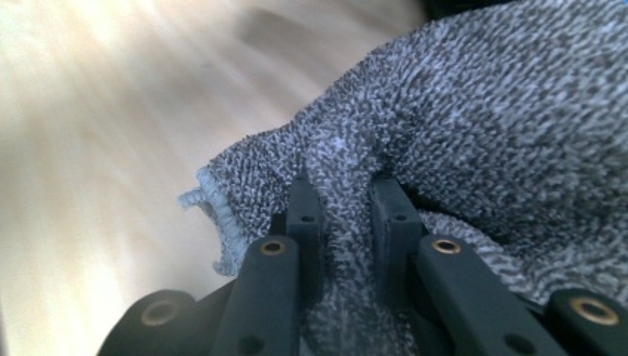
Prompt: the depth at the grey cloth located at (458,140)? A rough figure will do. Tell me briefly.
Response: Estimated at 8 cm.

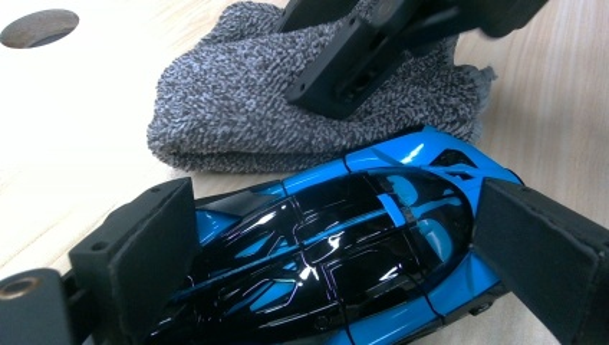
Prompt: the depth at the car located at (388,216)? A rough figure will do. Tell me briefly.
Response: Estimated at 9 cm.

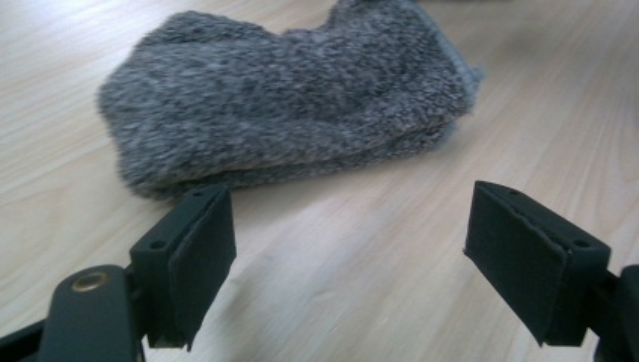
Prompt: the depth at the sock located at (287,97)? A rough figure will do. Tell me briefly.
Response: Estimated at 13 cm.

